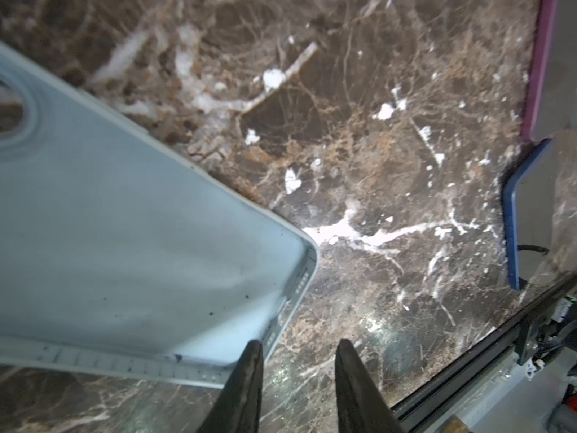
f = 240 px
The nearer to the camera, of the surface at <346, 141> and the light blue phone case at pixel <105, 244>, is the light blue phone case at pixel <105, 244>.
Of the two, the surface at <469, 402> and the surface at <95, 281>, the farther is the surface at <469, 402>.
The camera sees the surface at <390, 253> at a depth of 15.3 cm.
